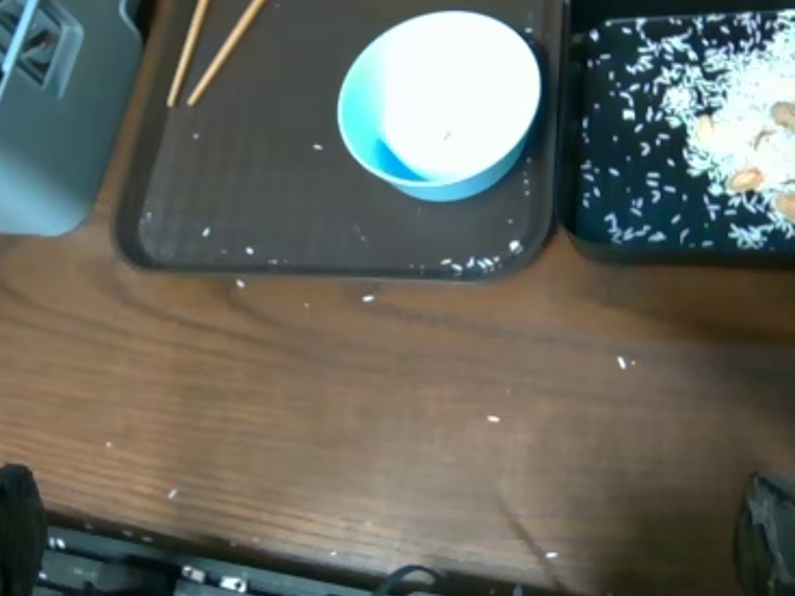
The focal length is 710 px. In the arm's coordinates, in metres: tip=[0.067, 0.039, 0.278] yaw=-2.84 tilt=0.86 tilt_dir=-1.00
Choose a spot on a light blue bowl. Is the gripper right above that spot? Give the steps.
Light blue bowl: at (440, 85)
Where the gripper would land: (548, 557)
Error right in the picture ≈ -0.043 m
Error up in the picture ≈ 0.279 m
Picture right, in the arm's axes = (cos(yaw), sin(yaw)) = (cos(-2.84), sin(-2.84)) = (-0.955, -0.297)
Picture up, in the arm's axes = (-sin(yaw), cos(yaw)) = (0.297, -0.955)
Move = error right * picture right + error up * picture up = -0.043 * (-0.955, -0.297) + 0.279 * (0.297, -0.955) = (0.124, -0.254) m
Goal = tip + move = (0.067, 0.039) + (0.124, -0.254) = (0.191, -0.215) m
Distance to move = sqrt(0.124^2 + (-0.254)^2) = 0.283 m
Lined up (within 0.02 m)? 0.283 >= 0.02, so no
